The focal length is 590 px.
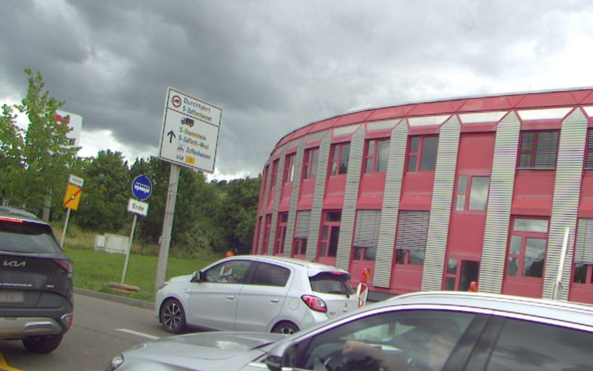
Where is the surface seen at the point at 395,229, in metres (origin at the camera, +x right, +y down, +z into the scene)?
(3.77, 1.60, 22.04)

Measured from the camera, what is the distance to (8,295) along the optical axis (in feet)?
19.6

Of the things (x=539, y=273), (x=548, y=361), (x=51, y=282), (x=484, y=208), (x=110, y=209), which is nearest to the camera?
(x=548, y=361)

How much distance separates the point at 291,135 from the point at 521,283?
49.4 feet

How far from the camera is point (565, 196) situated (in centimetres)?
1833

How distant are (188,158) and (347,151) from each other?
14.1m

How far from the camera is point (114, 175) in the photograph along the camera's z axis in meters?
69.2

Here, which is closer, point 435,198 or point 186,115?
point 186,115

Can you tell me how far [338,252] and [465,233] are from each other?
5.71 meters

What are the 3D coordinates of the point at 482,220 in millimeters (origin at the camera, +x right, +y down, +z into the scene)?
(6476, 1160, 20022)

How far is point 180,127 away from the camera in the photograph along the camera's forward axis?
1540cm

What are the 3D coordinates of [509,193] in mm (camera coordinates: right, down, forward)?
(7184, 264, 19530)

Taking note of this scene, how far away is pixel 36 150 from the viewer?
19.5 metres

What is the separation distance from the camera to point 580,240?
17.8m

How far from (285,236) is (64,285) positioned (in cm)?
2126

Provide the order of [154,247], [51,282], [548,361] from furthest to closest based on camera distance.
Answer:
[154,247], [51,282], [548,361]

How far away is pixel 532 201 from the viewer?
19.1 metres

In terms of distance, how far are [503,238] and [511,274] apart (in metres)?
1.30

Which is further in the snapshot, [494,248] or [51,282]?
[494,248]

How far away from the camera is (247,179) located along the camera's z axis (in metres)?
68.2

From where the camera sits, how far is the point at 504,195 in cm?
1957

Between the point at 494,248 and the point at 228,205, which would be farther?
the point at 228,205

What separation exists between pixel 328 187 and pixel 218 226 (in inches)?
1679
